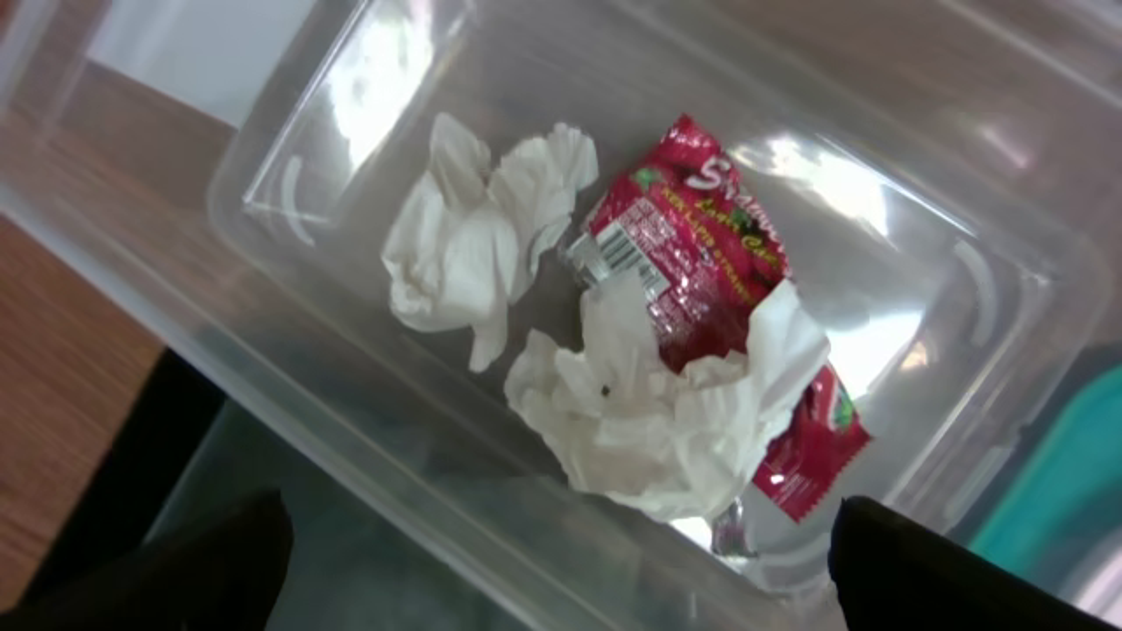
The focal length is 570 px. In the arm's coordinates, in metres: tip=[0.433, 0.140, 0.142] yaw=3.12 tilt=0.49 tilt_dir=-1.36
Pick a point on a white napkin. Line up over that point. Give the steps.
White napkin: pixel (656, 435)
Spot straight below the gripper: (593, 427)
Offset right in the picture ≈ 0.020 m
Offset up in the picture ≈ -0.003 m
Picture right, in the arm's axes = (cos(yaw), sin(yaw)) = (cos(3.12), sin(3.12)) = (-1.000, 0.022)
Picture up, in the arm's axes = (-sin(yaw), cos(yaw)) = (-0.022, -1.000)
Move = offset right × picture right + offset up × picture up = 0.020 × (-1.000, 0.022) + (-0.003) × (-0.022, -1.000) = (-0.020, 0.003) m
Target = tip + move = (0.433, 0.140) + (-0.020, 0.003) = (0.413, 0.143) m
Length of the move = √((-0.020)² + 0.003²) = 0.02022 m
Lined up before moving (within 0.02 m)? 0.02022 ≥ 0.02, so no
